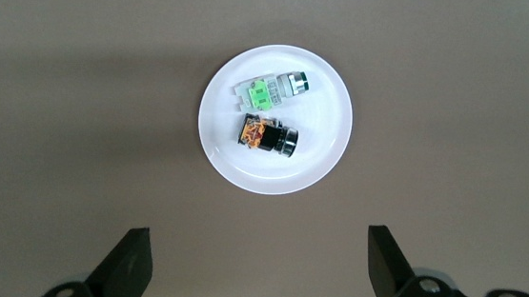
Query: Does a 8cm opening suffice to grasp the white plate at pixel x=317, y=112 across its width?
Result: no
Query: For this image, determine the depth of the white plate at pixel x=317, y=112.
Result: approximately 18in
